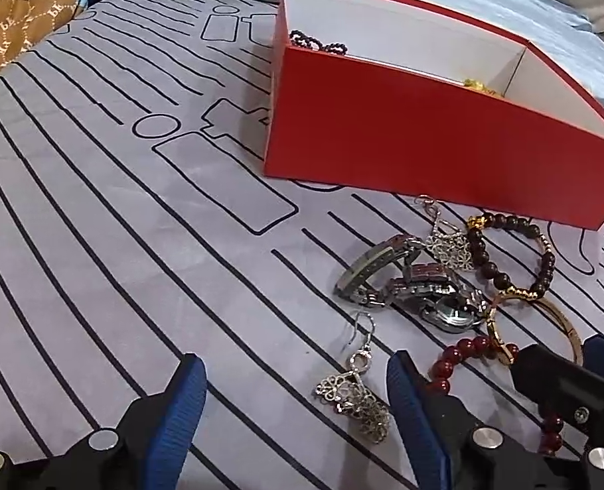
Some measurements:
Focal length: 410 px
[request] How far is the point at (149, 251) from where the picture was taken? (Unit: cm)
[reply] About 15.1 centimetres from the camera.
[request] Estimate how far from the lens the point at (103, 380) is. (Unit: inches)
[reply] Somewhere near 4.5 inches.
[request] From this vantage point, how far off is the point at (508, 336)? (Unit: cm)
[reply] Somewhere near 15.8 centimetres.
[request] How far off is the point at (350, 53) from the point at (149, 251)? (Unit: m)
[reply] The distance is about 0.251 metres.
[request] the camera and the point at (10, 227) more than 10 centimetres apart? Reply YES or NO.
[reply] YES
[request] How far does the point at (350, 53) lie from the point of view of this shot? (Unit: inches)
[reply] Roughly 12.3 inches from the viewpoint.
